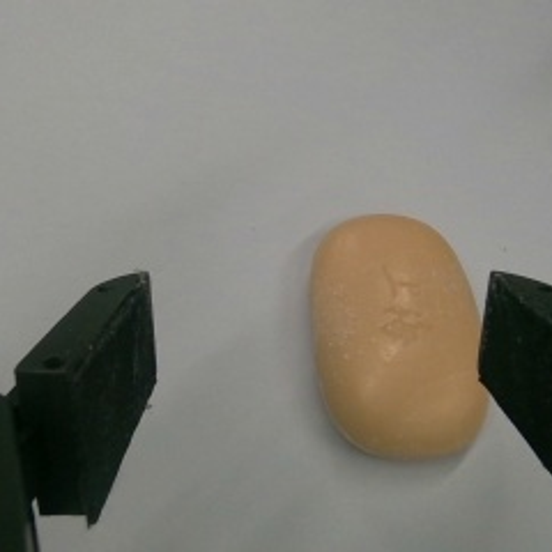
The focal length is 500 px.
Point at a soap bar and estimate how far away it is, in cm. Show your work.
Position in the image: (394, 309)
Endpoints: (385, 213), (408, 458)
Apparent size = sqrt((408 - 385)**2 + (458 - 213)**2) = 246 px
Real size ~ 9.0 cm
Depth = focal length * real size / apparent size = 500 * 9.0 / 246 = 18.3 cm
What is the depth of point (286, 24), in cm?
29.9
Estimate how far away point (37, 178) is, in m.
0.23
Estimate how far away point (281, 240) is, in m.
0.21
